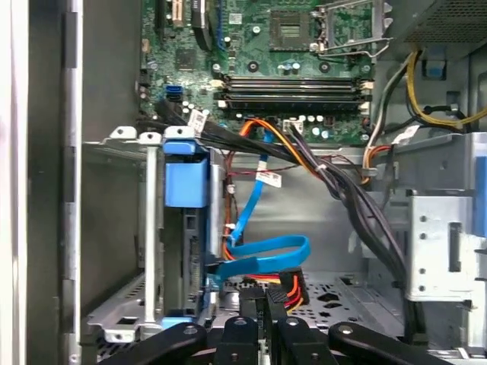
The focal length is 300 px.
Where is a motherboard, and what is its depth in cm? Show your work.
Position in the image: (290, 62)
Edges: (141, 72), (373, 72)
Apparent size = 373 - 141 = 232 px
Real size ≈ 24.2 cm
Distance = focal length × real size / apparent size = 300 × 24.2 / 232 = 31.3 cm
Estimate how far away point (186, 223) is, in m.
0.186
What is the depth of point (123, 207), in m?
0.287
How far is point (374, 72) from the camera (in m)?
0.321
